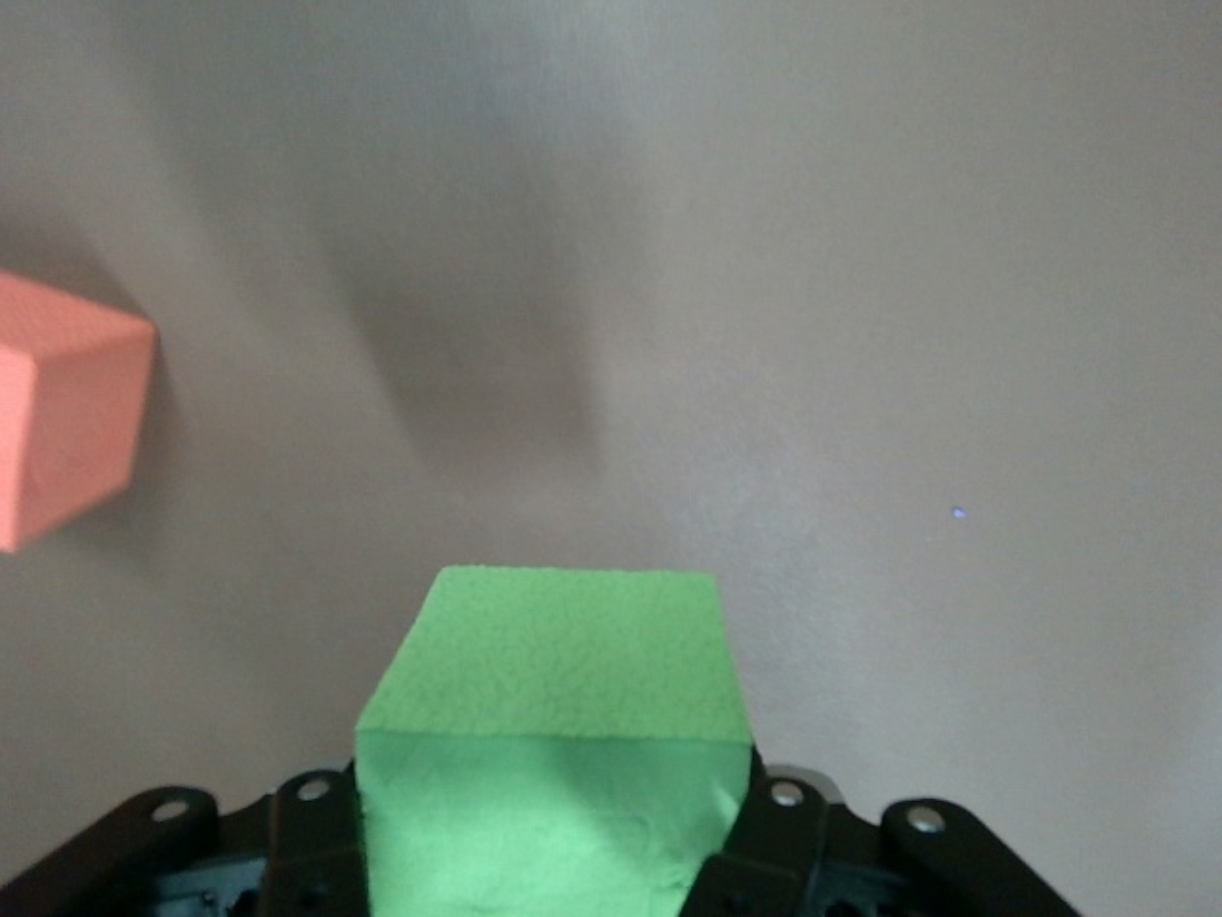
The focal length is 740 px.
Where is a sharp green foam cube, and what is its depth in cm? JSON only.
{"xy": [554, 734], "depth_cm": 10.9}
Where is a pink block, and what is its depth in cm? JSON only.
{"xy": [73, 354], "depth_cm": 21.8}
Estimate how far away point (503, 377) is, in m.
0.27
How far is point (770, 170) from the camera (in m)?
0.24
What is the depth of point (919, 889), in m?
0.10
